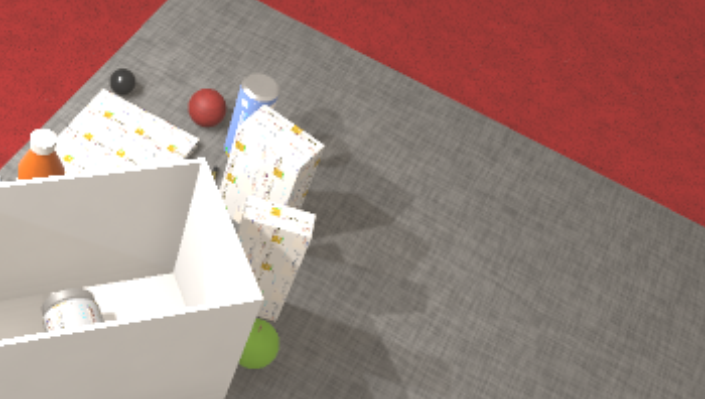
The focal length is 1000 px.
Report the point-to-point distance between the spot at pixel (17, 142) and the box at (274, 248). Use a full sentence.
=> The distance separating the spot at pixel (17, 142) and the box at (274, 248) is roughly 142.7 cm.
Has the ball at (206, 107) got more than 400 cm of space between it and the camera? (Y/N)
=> N
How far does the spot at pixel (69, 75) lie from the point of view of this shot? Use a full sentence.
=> The distance between the camera and the spot at pixel (69, 75) comes out to 259.8 cm.
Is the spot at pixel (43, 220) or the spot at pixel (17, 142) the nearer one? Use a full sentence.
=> Of the spot at pixel (43, 220) and the spot at pixel (17, 142), the lower depth value goes to the spot at pixel (43, 220).
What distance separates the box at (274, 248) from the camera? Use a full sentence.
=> In camera coordinates, the box at (274, 248) has a depth of 119.3 cm.
